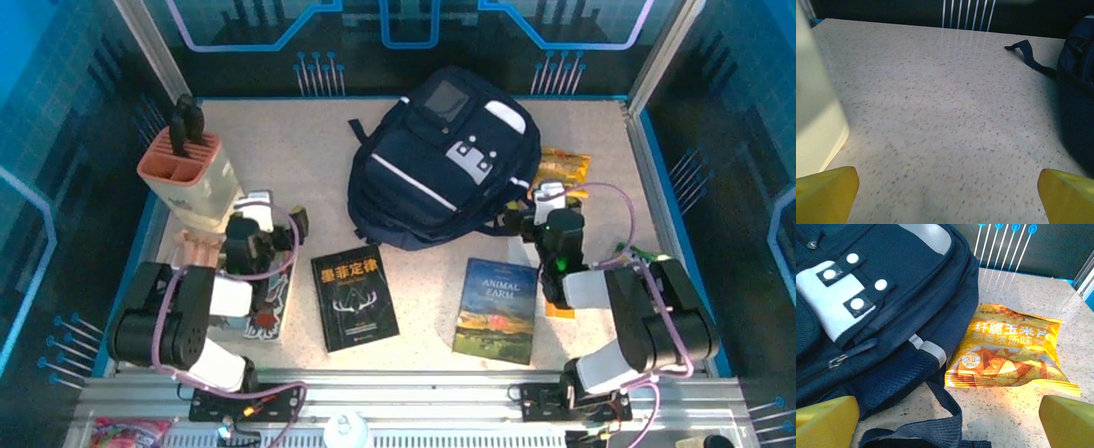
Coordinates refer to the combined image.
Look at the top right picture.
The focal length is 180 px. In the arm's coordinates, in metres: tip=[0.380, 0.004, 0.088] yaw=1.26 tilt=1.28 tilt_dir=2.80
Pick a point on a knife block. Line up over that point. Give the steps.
Knife block: at (814, 116)
Spot straight below the gripper: (938, 221)
Offset right in the image: about -0.105 m
Offset up in the image: about 0.056 m
Image right, in the arm's axes = (cos(yaw), sin(yaw)) = (cos(1.26), sin(1.26)) = (0.306, 0.952)
Image up, in the arm's axes = (-sin(yaw), cos(yaw)) = (-0.952, 0.306)
Move = offset right * image right + offset up * image up = -0.105 * (0.306, 0.952) + 0.056 * (-0.952, 0.306) = (-0.085, -0.083) m
Goal = tip + move = (0.380, 0.004) + (-0.085, -0.083) = (0.295, -0.079) m
Distance to move = sqrt((-0.085)^2 + (-0.083)^2) = 0.119 m
Lined up before moving (within 0.02 m)? 0.119 >= 0.02, so no
